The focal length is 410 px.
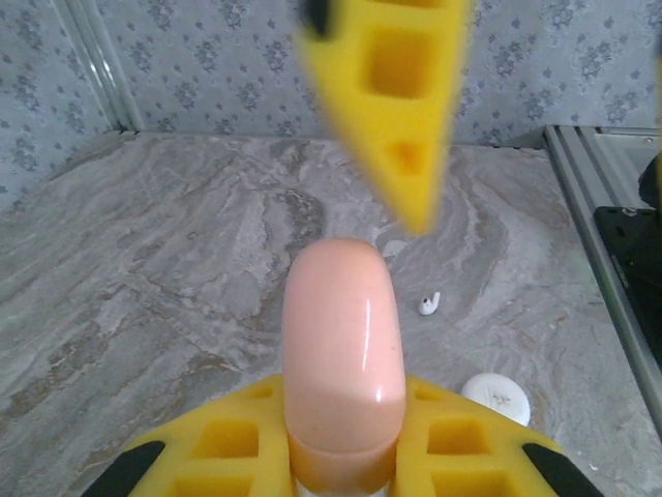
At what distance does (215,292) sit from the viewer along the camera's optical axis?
41.0 cm

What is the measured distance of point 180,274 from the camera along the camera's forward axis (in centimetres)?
43.1

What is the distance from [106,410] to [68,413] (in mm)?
30

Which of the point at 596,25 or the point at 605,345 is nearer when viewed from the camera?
the point at 605,345

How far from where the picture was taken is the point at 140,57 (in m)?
0.651

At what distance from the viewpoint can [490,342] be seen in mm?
355

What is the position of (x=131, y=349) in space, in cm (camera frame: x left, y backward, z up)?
(17.9, -36.6, -9.1)

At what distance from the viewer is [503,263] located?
421 mm

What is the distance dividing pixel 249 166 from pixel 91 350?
0.315m

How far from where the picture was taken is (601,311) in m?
0.373

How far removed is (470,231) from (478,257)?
4.2 cm

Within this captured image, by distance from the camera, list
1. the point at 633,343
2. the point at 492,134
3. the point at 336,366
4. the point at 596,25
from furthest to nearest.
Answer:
the point at 492,134, the point at 596,25, the point at 633,343, the point at 336,366

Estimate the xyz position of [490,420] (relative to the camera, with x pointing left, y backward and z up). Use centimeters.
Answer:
(-2.6, -6.6, -2.8)

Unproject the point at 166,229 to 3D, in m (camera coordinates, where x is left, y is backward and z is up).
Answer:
(0.196, -0.486, 0.023)

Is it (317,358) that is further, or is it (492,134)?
(492,134)

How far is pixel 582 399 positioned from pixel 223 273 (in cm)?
34.3

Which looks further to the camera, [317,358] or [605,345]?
[605,345]

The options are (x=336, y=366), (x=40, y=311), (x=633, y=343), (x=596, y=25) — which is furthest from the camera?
(x=596, y=25)

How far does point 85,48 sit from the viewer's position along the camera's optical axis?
63.0 cm

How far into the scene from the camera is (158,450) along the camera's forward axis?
0.060m

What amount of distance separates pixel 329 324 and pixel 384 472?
25 millimetres

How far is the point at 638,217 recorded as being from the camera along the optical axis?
443 millimetres

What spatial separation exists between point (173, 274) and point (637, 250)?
47.5 cm
